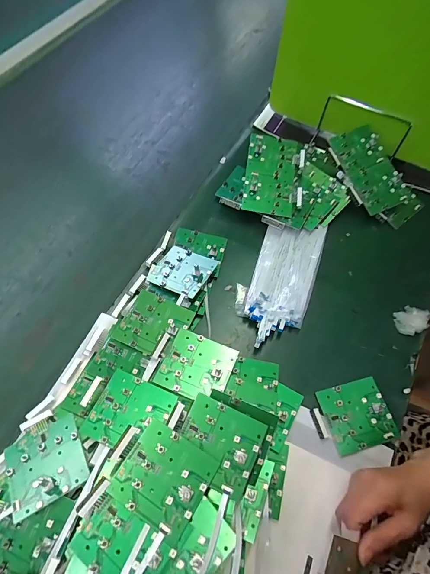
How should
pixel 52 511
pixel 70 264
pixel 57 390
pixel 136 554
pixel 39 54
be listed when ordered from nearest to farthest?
pixel 136 554
pixel 52 511
pixel 57 390
pixel 70 264
pixel 39 54

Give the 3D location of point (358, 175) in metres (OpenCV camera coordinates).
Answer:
(0.232, -0.181, 0.546)

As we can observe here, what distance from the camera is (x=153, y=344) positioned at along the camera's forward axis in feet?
1.355

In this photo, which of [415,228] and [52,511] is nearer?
[52,511]

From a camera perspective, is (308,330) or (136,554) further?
(308,330)

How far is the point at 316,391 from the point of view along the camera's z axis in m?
0.426

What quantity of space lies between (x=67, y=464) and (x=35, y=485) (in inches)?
1.28

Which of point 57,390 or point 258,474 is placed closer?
point 258,474

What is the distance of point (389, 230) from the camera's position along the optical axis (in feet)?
1.779

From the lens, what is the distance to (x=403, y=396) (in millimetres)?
427

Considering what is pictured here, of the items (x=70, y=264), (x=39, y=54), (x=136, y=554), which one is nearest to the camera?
(x=136, y=554)

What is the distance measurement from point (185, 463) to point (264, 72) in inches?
36.99

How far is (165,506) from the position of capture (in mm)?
309

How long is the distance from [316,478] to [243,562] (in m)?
0.114

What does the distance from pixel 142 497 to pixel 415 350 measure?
14.89 inches

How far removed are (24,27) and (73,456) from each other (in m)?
1.966

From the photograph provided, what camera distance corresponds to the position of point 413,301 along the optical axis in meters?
0.508

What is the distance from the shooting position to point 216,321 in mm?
467

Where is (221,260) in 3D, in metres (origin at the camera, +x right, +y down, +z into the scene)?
(0.009, -0.040, 0.509)

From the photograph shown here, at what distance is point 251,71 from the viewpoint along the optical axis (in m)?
0.898

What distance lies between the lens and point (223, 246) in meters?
0.519

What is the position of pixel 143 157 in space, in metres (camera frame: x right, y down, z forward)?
(-0.130, -0.237, 0.618)

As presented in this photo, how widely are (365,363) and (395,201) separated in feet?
0.897
